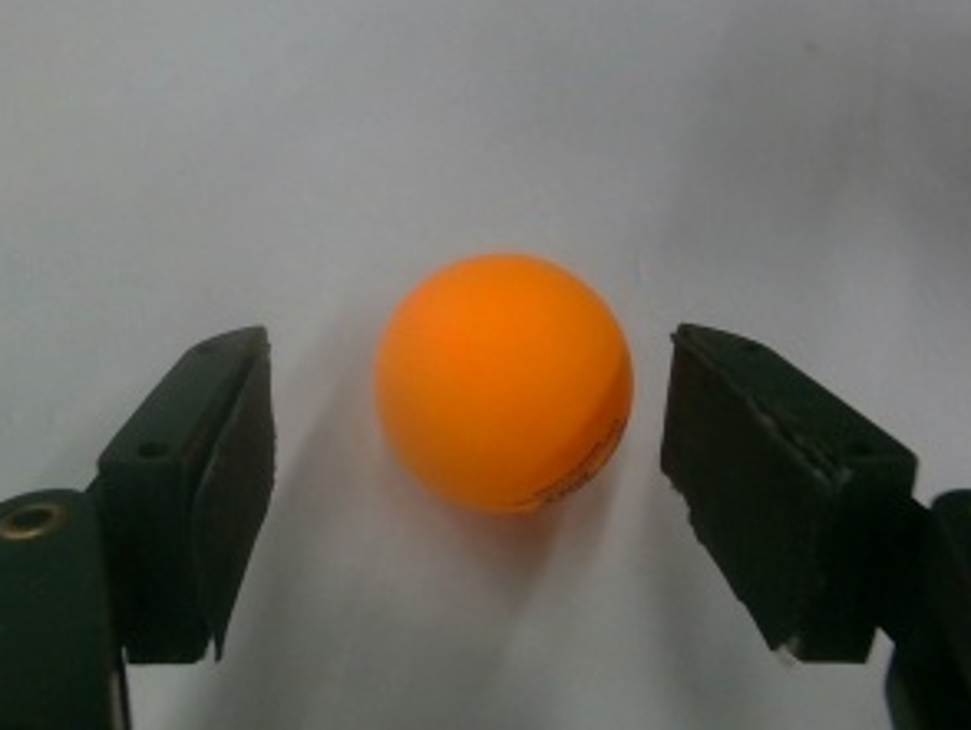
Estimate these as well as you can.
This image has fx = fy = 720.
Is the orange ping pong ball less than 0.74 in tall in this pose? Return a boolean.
False

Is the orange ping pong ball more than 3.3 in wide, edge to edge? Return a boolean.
False

